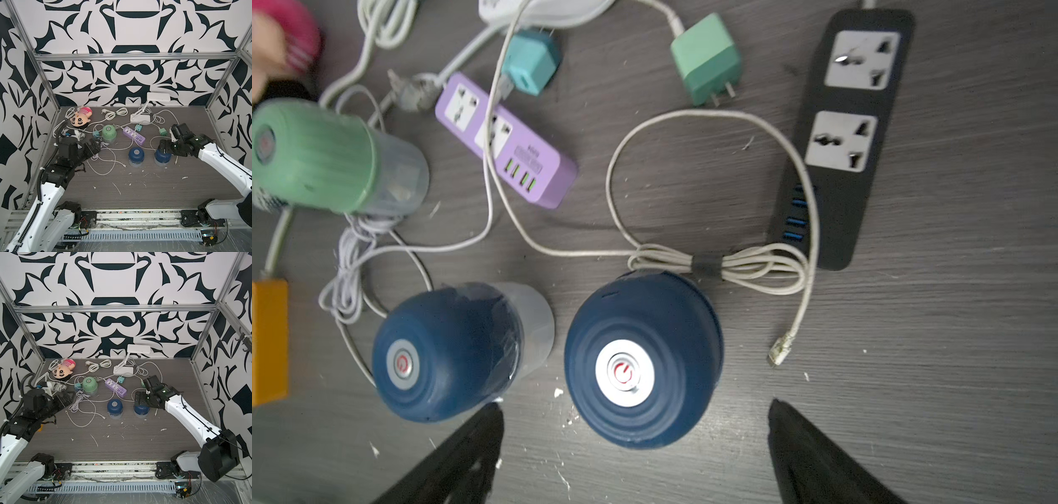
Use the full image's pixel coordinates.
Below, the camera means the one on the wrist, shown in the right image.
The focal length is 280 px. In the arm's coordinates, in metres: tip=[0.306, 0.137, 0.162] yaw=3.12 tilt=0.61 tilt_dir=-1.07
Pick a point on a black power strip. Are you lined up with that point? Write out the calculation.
Black power strip: at (841, 139)
Going straight down, the gripper lands at: (668, 377)
Error right in the picture ≈ 0.095 m
Error up in the picture ≈ 0.126 m
Picture right, in the arm's axes = (cos(yaw), sin(yaw)) = (cos(3.12), sin(3.12)) = (-1.000, 0.022)
Picture up, in the arm's axes = (-sin(yaw), cos(yaw)) = (-0.022, -1.000)
Move = error right · picture right + error up · picture up = 0.095 · (-1.000, 0.022) + 0.126 · (-0.022, -1.000) = (-0.098, -0.124) m
Target = tip + move = (0.306, 0.137) + (-0.098, -0.124) = (0.208, 0.013) m
Length of the move = √((-0.098)² + (-0.124)²) = 0.158 m
Lined up (within 0.02 m)? 0.158 ≥ 0.02, so no
